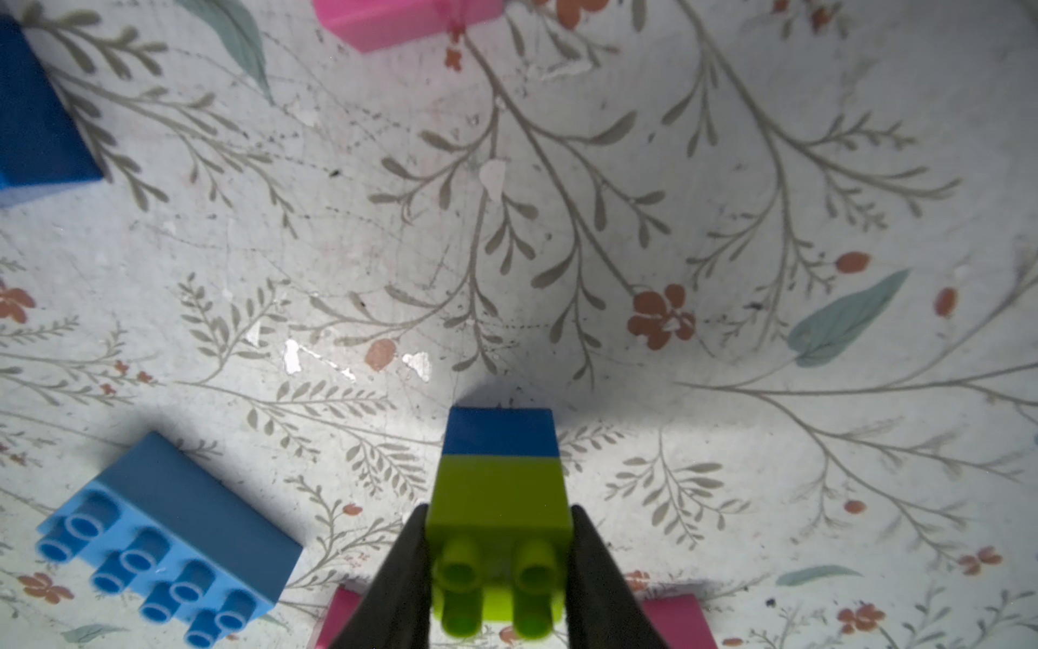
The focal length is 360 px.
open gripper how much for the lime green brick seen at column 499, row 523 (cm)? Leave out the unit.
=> 3.0
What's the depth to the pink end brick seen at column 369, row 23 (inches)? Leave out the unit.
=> 2.5
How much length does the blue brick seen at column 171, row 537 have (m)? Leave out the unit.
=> 0.061
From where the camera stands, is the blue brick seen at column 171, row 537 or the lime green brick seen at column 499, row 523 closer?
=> lime green brick
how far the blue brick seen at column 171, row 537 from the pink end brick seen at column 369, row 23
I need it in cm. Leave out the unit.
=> 13.8
